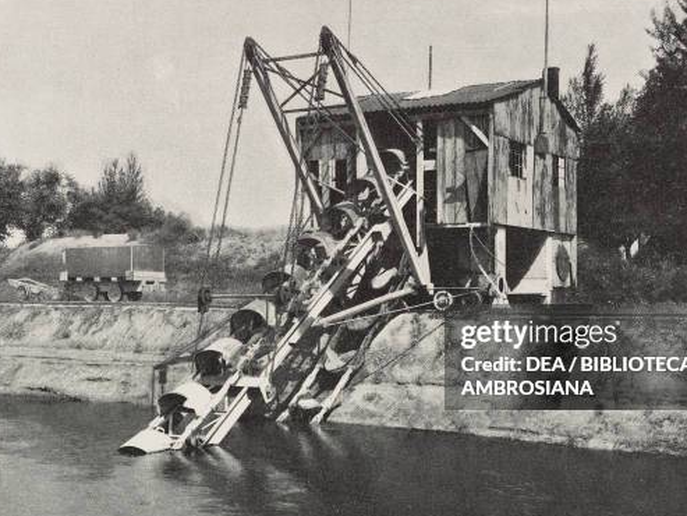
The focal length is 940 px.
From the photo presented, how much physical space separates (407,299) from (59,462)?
37.8ft

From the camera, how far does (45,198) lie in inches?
2690

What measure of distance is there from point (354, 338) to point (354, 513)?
11.1 m

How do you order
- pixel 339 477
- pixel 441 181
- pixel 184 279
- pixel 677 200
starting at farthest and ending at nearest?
pixel 184 279
pixel 677 200
pixel 441 181
pixel 339 477

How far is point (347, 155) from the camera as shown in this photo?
2714cm

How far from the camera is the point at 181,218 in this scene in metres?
60.9

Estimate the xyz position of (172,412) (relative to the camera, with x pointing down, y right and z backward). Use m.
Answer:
(3.07, -3.42, -18.85)

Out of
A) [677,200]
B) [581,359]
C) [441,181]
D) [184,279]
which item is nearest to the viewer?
[581,359]

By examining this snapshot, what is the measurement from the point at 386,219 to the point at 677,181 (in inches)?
584

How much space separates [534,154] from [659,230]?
10.1 meters

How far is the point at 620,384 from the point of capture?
62.7 ft

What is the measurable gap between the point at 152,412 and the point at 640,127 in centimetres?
2152

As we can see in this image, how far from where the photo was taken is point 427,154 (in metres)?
26.1

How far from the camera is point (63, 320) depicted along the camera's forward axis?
98.6 feet

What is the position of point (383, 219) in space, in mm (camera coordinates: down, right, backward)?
(-995, 1050, -24354)

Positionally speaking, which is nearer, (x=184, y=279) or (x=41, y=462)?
(x=41, y=462)

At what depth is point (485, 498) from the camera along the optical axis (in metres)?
14.4

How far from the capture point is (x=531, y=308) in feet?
81.0

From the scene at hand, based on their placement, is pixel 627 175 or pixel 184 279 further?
pixel 184 279

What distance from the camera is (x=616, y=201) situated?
36.1 meters

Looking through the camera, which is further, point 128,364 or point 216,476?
point 128,364

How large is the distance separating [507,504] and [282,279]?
9.08m

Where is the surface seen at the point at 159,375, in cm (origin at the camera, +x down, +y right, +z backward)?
(313, -489, -2512)
